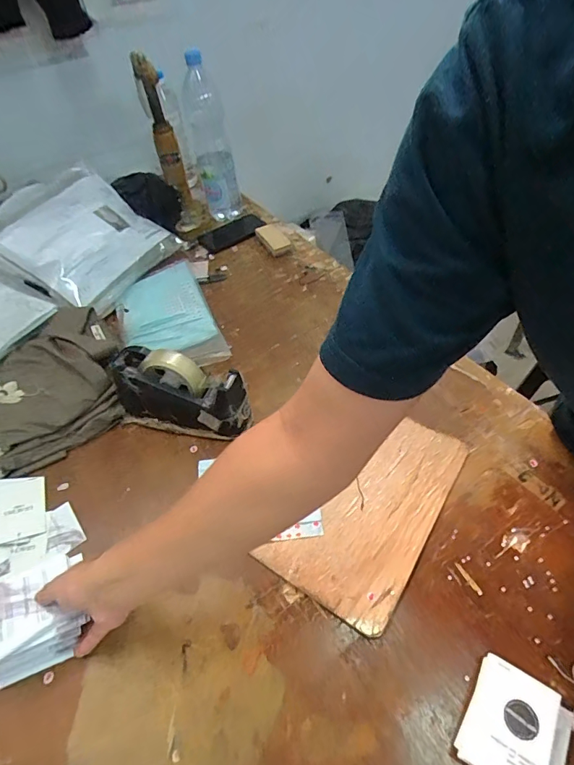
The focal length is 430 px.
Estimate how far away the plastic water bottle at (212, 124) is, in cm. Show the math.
Edges: (190, 49), (226, 221)
True size ≈ 41.0 cm
Size in the image = sqrt((226 - 190)^2 + (221 - 49)^2) = 176 px
Distance = focal length * true size / size in the image = 430 * 41.0 / 176 = 100.2 cm
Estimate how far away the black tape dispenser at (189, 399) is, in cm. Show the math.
Edges: (113, 379), (251, 407)
True size ≈ 21.0 cm
Size in the image = sqrt((251 - 113)^2 + (407 - 379)^2) = 141 px
Distance = focal length * true size / size in the image = 430 * 21.0 / 141 = 64.0 cm
